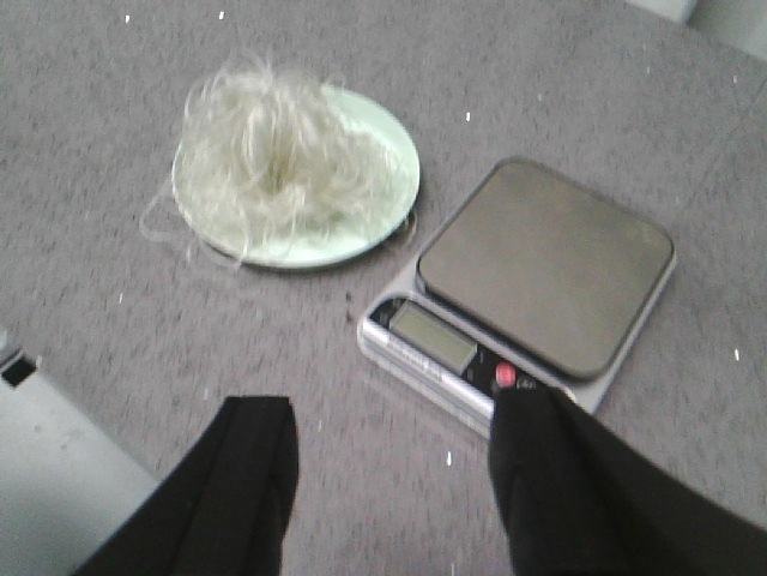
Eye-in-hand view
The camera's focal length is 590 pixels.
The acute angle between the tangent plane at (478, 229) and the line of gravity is 89°.
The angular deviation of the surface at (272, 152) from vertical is 25°.
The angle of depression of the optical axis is 59°.
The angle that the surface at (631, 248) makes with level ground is 1°.
